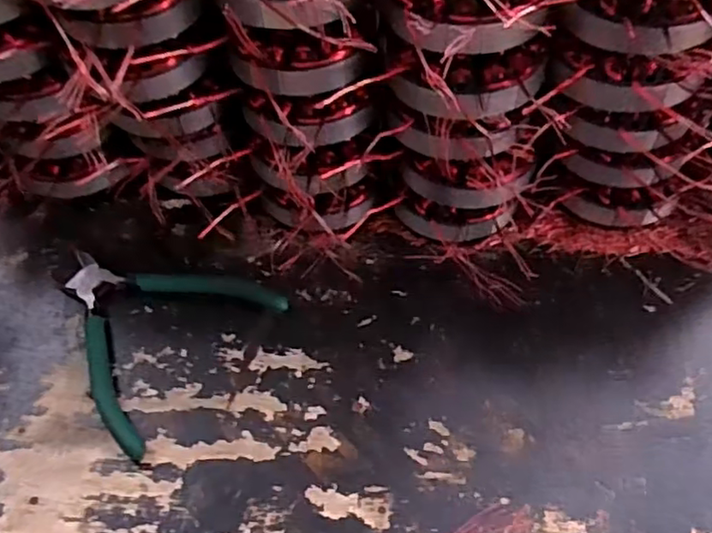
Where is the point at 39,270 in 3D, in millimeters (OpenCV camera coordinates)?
(-209, 5, 425)

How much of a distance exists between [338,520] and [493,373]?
0.404 ft

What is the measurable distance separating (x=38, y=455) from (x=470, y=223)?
11.34 inches

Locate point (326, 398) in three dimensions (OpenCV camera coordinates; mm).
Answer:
(-17, 78, 366)

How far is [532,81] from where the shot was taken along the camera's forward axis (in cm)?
35.3

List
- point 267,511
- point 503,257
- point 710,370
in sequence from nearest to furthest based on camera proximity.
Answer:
point 267,511 → point 710,370 → point 503,257

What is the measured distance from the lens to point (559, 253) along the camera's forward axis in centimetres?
42.2

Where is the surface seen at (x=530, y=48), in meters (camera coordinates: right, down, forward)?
(0.091, -0.112, 0.345)

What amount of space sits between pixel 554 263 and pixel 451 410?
12.5 centimetres

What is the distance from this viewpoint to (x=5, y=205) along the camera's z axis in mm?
443

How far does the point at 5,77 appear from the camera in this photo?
37.6 cm

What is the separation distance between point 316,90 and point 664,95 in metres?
0.18

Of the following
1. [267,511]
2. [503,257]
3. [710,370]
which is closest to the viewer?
[267,511]

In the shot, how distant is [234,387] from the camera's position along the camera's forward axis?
372 mm

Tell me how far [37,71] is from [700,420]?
435mm

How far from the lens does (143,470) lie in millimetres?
341

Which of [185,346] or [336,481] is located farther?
[185,346]

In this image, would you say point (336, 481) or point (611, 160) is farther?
point (611, 160)

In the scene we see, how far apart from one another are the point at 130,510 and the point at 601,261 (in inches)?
12.62

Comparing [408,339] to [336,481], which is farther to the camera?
[408,339]

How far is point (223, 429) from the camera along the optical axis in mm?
357

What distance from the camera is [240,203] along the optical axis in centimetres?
42.3

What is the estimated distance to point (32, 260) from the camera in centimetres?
43.1
